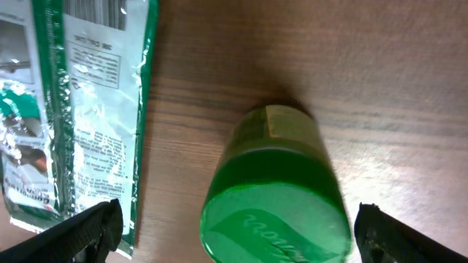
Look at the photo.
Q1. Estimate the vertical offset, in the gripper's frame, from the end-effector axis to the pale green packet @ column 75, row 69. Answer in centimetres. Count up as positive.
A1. 4.4

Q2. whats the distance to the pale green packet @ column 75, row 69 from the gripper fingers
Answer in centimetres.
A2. 14.0

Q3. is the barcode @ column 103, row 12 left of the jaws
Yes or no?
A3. yes

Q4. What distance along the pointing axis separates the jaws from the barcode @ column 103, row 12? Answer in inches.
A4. 3.1

